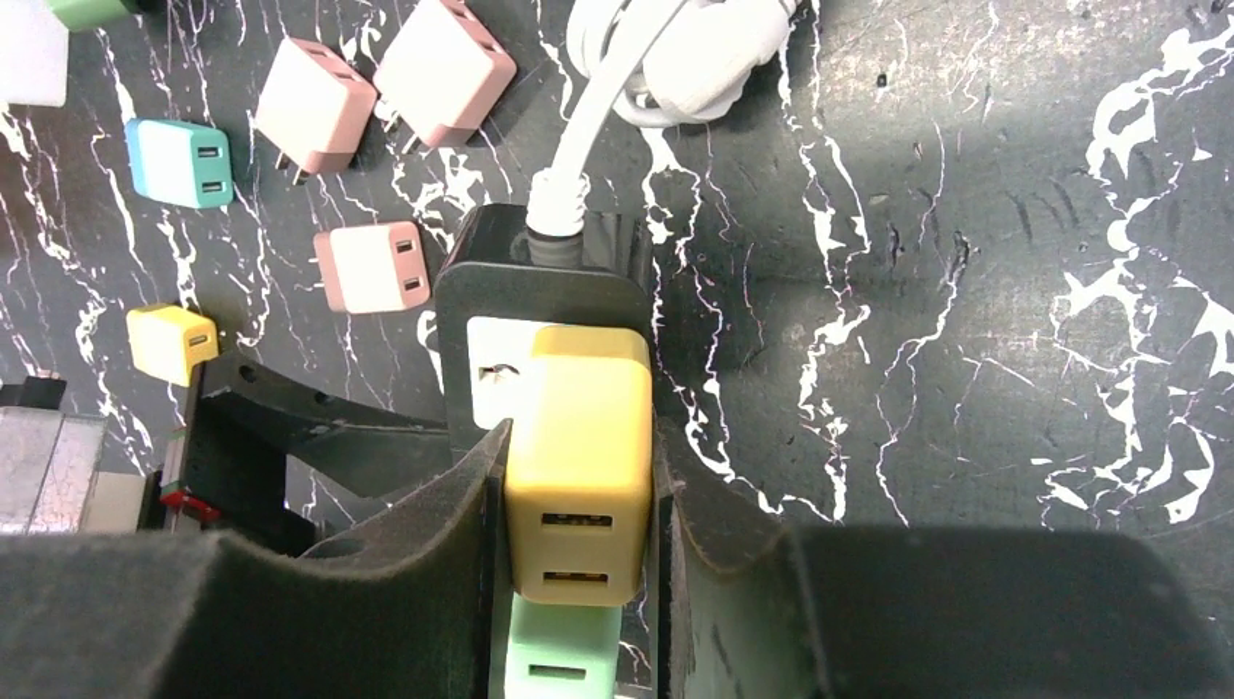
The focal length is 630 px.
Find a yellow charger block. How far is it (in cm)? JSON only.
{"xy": [579, 436], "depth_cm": 11.5}
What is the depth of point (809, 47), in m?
0.219
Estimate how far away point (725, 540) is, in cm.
7.5
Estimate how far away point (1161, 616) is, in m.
0.032
